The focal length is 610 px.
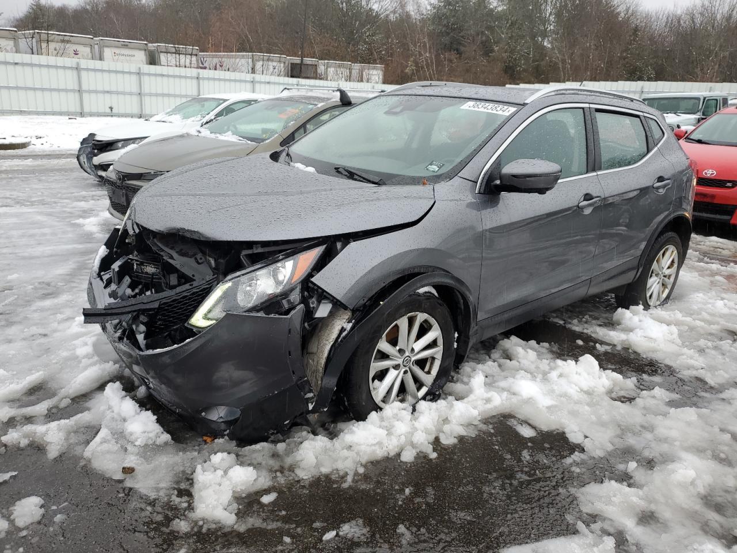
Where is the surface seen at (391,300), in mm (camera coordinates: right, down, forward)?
(110, 113, 2869)

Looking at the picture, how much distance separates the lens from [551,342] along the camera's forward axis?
446cm

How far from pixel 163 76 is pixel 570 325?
22.6 m

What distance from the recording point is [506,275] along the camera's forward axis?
3508 mm

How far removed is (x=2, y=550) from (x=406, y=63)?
4385cm

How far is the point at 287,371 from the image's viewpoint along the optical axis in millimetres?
2627

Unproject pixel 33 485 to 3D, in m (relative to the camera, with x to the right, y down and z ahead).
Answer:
(-1.46, 0.91, 2.64)

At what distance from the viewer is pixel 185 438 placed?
3018 mm

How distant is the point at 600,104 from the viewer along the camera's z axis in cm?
427

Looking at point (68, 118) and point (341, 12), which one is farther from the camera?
point (341, 12)

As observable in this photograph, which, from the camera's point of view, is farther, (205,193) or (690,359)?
(690,359)

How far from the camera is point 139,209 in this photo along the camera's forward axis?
313 cm

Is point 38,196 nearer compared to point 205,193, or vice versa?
point 205,193

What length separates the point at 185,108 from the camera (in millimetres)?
11289

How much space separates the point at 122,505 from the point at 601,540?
1.98m

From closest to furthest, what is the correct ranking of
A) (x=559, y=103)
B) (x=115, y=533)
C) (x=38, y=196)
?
1. (x=115, y=533)
2. (x=559, y=103)
3. (x=38, y=196)

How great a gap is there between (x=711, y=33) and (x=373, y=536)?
46.9 metres

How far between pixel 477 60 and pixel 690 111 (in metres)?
29.4

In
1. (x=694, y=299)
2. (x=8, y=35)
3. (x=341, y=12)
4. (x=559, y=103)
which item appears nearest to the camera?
(x=559, y=103)

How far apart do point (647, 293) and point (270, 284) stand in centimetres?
363

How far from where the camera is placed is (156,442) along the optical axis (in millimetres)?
2949

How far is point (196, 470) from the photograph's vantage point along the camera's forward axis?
106 inches

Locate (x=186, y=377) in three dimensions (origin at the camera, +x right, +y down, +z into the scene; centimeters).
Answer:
(-76, 42, 255)
